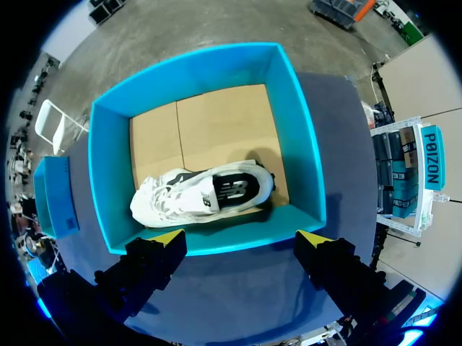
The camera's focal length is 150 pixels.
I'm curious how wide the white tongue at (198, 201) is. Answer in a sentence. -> My estimate is 4.5 cm.
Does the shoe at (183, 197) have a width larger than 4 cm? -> Yes.
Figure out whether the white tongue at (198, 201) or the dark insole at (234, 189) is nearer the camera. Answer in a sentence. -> It looks like the white tongue is nearer.
